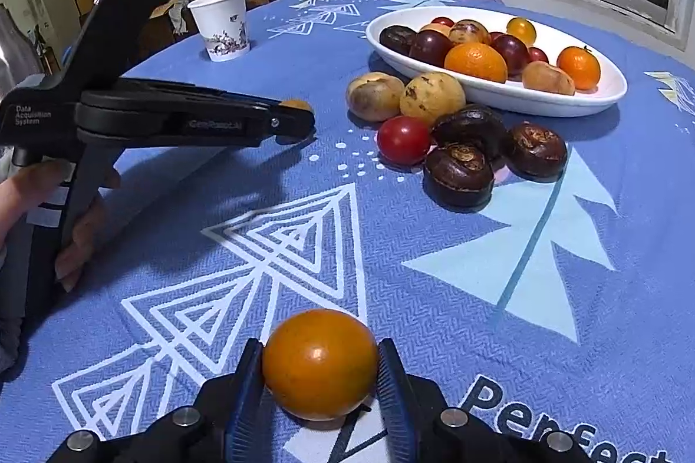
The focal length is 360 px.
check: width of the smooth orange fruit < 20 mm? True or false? false
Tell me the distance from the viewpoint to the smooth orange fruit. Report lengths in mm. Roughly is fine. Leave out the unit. 102
